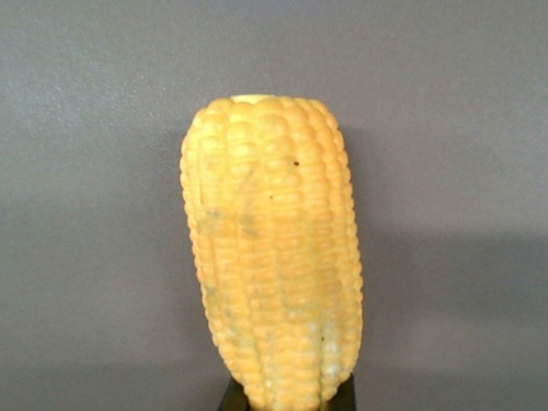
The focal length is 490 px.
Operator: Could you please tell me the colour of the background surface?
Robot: It's grey.
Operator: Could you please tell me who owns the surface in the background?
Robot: Sorry, I can't tell from the photo.
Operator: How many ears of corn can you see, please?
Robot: There is one.
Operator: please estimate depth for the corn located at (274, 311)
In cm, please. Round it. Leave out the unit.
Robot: 13
